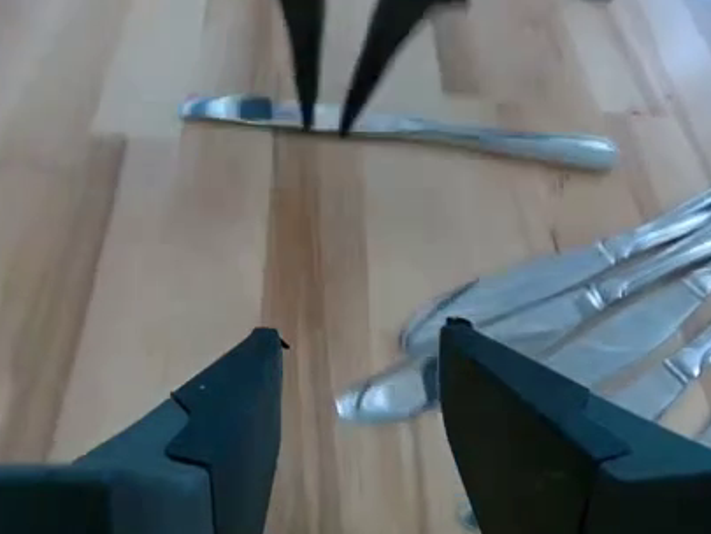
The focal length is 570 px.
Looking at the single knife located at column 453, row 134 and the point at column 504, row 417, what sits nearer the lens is the point at column 504, row 417.
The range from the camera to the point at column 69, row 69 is 29.0 centimeters.
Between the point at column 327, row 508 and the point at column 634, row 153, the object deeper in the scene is the point at column 634, row 153.
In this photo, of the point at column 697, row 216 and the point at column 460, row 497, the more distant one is the point at column 697, row 216.
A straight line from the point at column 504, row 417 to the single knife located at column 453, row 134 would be 24.5 centimeters long.
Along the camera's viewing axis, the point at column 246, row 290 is 23.7 centimeters out.
